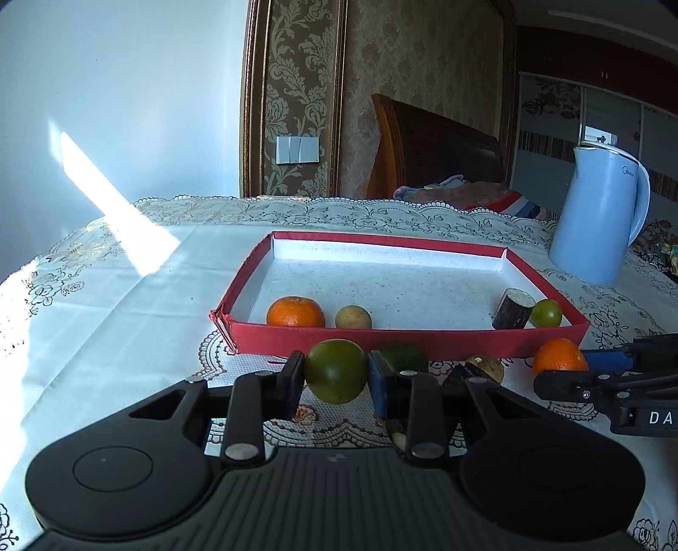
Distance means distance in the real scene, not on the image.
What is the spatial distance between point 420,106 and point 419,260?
145.1cm

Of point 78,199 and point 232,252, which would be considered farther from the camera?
point 78,199

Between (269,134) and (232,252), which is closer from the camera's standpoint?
(232,252)

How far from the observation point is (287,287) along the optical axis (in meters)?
0.322

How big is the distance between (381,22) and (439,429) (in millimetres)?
1558

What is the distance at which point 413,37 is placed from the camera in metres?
1.229

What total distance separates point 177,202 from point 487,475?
0.734 m

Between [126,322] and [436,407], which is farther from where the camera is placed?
[126,322]

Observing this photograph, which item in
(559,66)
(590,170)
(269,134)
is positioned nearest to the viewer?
(590,170)

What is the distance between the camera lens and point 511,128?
2652 millimetres

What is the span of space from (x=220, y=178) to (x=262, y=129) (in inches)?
7.65

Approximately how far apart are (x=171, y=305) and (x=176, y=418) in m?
0.236

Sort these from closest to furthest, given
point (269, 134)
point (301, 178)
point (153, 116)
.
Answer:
1. point (153, 116)
2. point (269, 134)
3. point (301, 178)

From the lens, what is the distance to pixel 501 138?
2428 millimetres

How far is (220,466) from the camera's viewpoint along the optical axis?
2.20 inches

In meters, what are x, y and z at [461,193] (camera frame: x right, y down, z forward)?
(0.594, -0.414, 1.369)

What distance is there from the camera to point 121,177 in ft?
2.239

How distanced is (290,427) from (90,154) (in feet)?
2.776

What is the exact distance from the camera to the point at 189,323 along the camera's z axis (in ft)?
0.832

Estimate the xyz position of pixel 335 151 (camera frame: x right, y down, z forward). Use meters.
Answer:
(0.002, -0.477, 1.096)

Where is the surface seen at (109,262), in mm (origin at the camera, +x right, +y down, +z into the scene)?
(-304, -26, 348)

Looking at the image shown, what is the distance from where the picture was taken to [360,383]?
14.4 cm

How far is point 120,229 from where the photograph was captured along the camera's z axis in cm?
46.9
